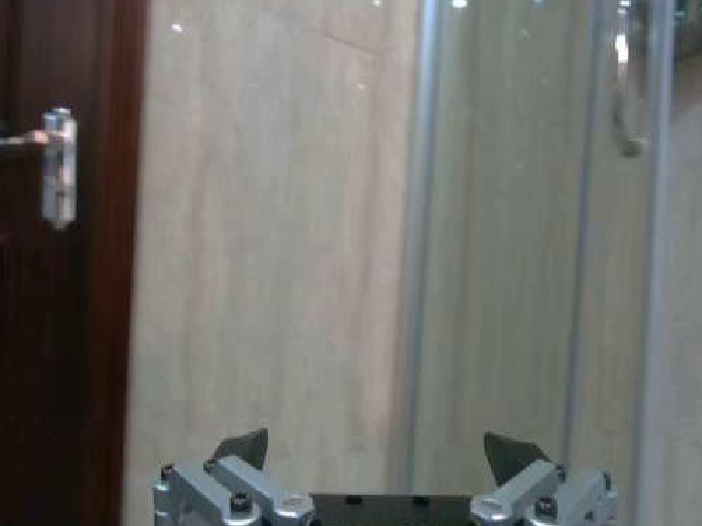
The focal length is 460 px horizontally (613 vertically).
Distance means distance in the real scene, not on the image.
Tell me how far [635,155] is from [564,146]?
9.6 centimetres

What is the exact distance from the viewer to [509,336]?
2.360 feet

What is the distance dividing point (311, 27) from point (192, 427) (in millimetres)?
577

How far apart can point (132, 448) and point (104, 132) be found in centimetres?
37.3

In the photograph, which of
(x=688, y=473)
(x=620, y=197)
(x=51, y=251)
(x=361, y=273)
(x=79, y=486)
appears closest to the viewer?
(x=620, y=197)

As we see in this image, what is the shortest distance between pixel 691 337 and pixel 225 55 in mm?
1289

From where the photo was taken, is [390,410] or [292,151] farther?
[390,410]

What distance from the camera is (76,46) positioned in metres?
0.774

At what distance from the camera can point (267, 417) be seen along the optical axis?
0.821 meters

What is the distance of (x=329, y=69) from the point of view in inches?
34.39

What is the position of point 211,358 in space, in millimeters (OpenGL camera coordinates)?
(-238, -123, -780)

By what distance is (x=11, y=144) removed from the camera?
28.96 inches

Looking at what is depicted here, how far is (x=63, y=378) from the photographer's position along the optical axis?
0.766 meters

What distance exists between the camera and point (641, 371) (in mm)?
559

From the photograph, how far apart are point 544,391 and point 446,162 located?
0.397 m

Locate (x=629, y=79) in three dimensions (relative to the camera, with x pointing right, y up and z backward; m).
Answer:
(0.358, 0.176, -0.587)

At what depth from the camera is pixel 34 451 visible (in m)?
0.749

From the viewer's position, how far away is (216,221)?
2.567ft

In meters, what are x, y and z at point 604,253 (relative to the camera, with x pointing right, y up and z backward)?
(0.335, 0.009, -0.595)

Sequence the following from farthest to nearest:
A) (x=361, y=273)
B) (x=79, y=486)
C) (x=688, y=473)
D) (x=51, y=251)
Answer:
(x=688, y=473), (x=361, y=273), (x=51, y=251), (x=79, y=486)

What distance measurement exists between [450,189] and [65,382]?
736mm

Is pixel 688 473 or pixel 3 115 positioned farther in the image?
pixel 688 473
